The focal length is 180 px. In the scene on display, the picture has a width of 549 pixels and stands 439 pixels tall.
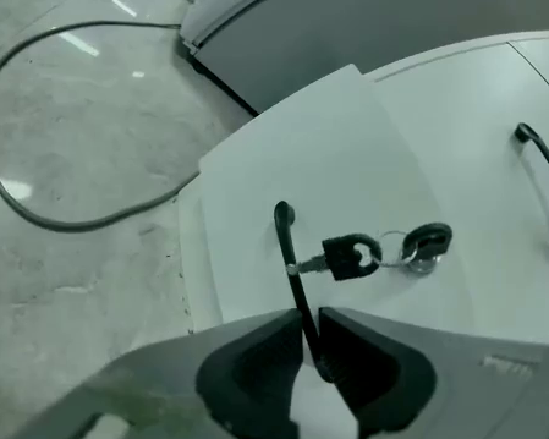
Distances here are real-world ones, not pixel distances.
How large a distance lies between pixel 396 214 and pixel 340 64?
1.780ft

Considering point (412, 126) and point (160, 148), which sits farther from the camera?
point (160, 148)

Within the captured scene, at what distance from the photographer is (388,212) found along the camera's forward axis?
10.0 cm

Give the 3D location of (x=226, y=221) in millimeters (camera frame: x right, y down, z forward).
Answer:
(-36, 2, 141)

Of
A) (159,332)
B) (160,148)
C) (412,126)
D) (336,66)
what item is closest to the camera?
(412,126)

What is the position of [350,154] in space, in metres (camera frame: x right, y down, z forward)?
(0.050, -0.044, 0.113)

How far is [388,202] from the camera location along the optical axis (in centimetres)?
10.0

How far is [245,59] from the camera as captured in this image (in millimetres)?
365

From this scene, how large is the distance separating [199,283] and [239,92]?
0.495 meters

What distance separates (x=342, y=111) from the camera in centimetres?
11.9

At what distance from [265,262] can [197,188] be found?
0.156 m

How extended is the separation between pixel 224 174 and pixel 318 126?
0.086m

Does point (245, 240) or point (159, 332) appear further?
point (159, 332)

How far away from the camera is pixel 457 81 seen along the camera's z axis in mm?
81

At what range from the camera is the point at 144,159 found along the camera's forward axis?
8.67 inches

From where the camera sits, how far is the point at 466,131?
80 millimetres

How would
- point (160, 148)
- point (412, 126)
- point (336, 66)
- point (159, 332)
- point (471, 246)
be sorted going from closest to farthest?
point (471, 246)
point (412, 126)
point (159, 332)
point (160, 148)
point (336, 66)

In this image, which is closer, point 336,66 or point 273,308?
point 273,308

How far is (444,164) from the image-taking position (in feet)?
0.292

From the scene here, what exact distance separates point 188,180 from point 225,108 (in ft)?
0.930

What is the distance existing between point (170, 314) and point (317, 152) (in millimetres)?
220

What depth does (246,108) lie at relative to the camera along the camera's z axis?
54.0cm

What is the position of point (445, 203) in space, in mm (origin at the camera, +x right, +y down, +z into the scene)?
(108, -10, 87)
